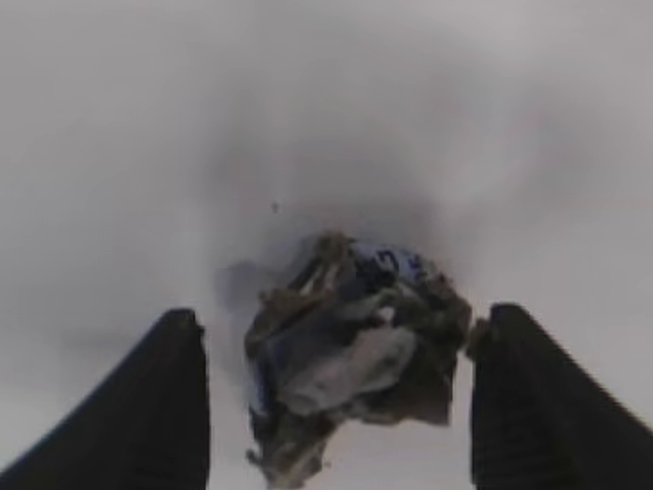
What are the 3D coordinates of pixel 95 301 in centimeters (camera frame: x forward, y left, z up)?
(13.2, 3.4, -0.8)

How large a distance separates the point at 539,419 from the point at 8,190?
0.08 meters

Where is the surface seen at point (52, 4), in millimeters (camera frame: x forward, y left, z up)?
(113, 36, 31)

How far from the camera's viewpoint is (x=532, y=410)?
9.3 cm

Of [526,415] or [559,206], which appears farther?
[559,206]

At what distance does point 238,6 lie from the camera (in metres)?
0.12

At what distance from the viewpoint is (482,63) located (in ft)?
0.40

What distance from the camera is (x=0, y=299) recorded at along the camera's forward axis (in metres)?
0.13

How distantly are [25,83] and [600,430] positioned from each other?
0.272ft

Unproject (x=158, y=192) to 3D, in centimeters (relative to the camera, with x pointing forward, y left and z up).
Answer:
(12.5, 2.4, 0.8)

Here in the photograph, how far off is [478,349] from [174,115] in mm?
52

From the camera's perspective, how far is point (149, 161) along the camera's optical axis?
0.404 feet

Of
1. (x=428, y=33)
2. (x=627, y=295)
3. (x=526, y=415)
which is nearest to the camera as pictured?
(x=526, y=415)

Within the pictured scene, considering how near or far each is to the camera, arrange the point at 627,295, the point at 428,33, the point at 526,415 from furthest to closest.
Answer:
the point at 627,295 > the point at 428,33 > the point at 526,415

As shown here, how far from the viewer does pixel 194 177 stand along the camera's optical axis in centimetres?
12.5

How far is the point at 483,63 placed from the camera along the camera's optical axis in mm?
121

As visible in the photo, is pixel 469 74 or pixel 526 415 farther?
pixel 469 74

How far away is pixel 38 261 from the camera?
128mm

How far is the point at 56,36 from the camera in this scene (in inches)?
4.52

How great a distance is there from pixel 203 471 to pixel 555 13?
0.253 ft

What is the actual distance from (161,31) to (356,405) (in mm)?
57

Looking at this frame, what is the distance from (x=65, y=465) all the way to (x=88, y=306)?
0.169 feet
